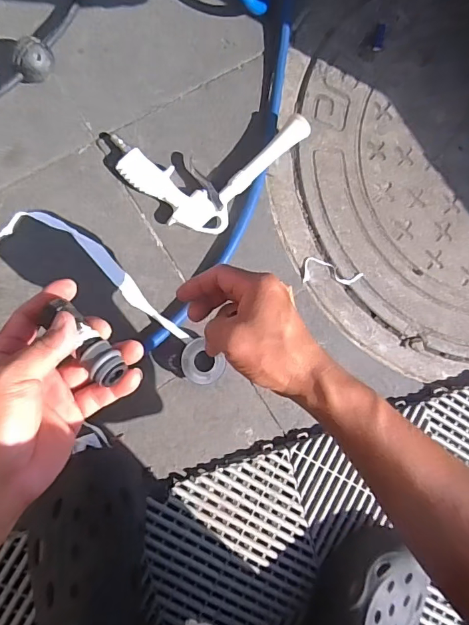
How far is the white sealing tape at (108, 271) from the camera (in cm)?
53.0
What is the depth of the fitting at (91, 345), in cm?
31.9
